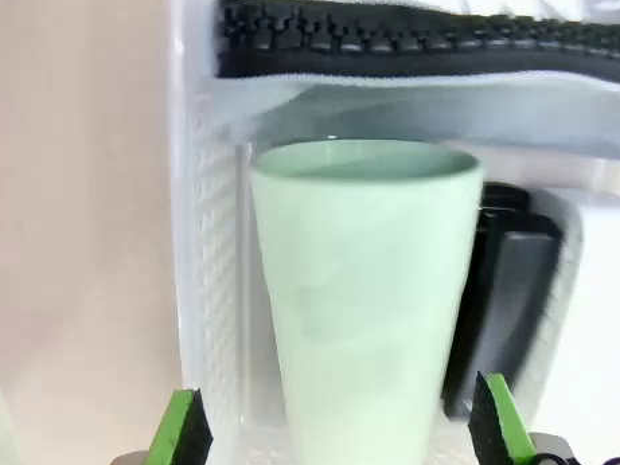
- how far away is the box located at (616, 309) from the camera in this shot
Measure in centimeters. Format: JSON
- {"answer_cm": 17.5}
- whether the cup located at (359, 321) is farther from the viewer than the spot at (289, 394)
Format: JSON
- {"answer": false}
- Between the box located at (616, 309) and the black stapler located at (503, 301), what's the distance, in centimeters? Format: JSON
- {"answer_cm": 5.1}
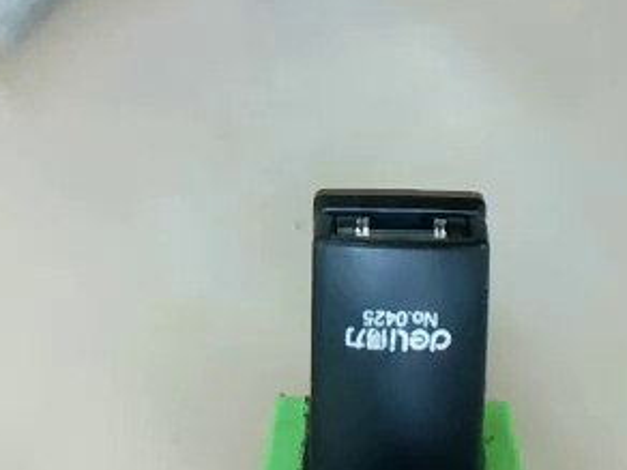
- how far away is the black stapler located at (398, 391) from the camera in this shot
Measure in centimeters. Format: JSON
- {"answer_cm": 11.4}
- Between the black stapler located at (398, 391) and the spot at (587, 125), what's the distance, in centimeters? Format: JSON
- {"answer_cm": 22.3}
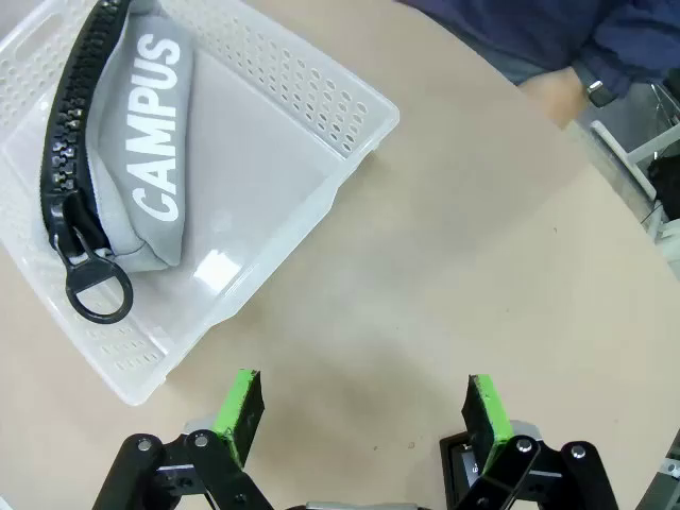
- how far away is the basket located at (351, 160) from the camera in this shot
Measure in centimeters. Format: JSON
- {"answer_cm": 19.7}
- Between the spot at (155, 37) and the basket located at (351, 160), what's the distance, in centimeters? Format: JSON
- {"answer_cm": 18.8}
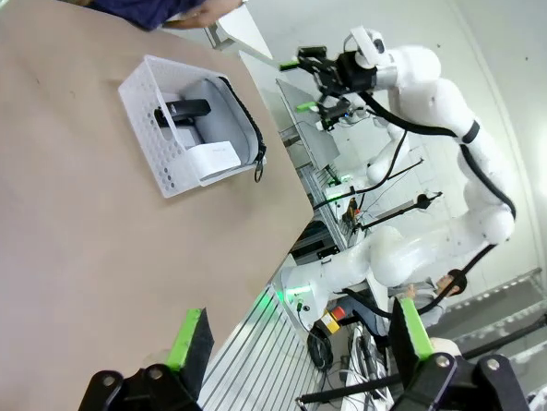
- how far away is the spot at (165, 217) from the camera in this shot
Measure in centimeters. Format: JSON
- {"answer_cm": 46.8}
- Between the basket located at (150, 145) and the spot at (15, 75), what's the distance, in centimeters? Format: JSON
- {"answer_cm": 22.5}
